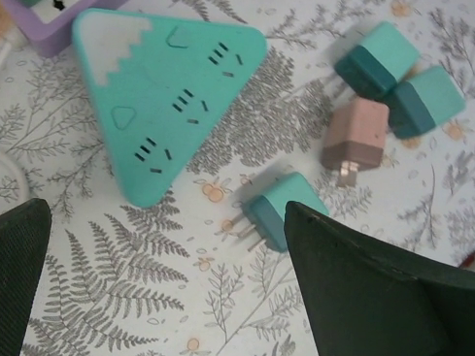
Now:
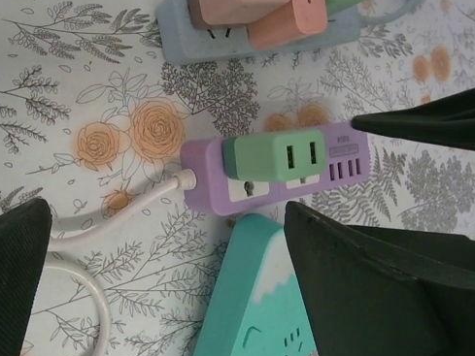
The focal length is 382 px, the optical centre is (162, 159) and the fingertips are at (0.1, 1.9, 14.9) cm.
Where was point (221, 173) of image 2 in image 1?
[23, 8]
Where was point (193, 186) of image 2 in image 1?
[22, 36]
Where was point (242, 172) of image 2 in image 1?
out of view
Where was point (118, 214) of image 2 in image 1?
out of view
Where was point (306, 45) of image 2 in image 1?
out of view
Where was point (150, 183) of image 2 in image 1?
out of view
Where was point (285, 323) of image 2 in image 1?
[160, 90]
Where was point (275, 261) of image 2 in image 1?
[98, 40]
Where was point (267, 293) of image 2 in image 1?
[111, 72]
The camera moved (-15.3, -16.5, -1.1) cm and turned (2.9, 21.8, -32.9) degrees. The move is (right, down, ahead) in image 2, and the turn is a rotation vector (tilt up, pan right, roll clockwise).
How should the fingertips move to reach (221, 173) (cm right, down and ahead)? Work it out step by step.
Same point in image 1: (23, 8)
Lens distortion: small
With the camera's turn undone = (23, 8) rotated by (-2.9, -21.8, 32.9) degrees = (-32, -100)
Disparity in y = -100 - 173 = -273 px
Pixels from centre = -100 - 159 = -259 px
Depth = (focal length · move down - pixels from centre · move ahead) / disparity = (382 · (-16.5) - (-259) · (-1.1)) / (-273) = (-6303 - 284.9) / (-273) = -6587.9 / (-273) = 24.1 cm
Right of the camera = (x - centre x) · depth / focal length = (221 - 162) · 24.1 / 382 = 3.7 cm
Down from the camera = (y - centre y) · depth / focal length = (173 - 159) · 24.1 / 382 = 0.9 cm
From the fingertips = (right, down, depth) - fingertips = (3.7, 0.9, 24.1) - (0.1, 1.9, 14.9) = (3.6, -1.0, 9.2) cm
Between the fingers? no
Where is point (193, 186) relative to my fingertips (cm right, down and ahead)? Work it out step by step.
Same point in image 1: (22, 36)
Lens distortion: small
With the camera's turn undone = (22, 36) rotated by (-2.9, -21.8, 32.9) degrees = (-53, -76)
Disparity in y = -76 - 186 = -262 px
Pixels from centre = -76 - 159 = -235 px
Depth = (focal length · move down - pixels from centre · move ahead) / disparity = (382 · (-16.5) - (-235) · (-1.1)) / (-262) = (-6303 - 258.5) / (-262) = -6561.5 / (-262) = 25.0 cm
Right of the camera = (x - centre x) · depth / focal length = (193 - 162) · 25.0 / 382 = 2.0 cm
Down from the camera = (y - centre y) · depth / focal length = (186 - 159) · 25.0 / 382 = 1.8 cm
From the fingertips = (right, down, depth) - fingertips = (2.0, 1.8, 25.0) - (0.1, 1.9, 14.9) = (1.9, -0.1, 10.1) cm
Between the fingers? no
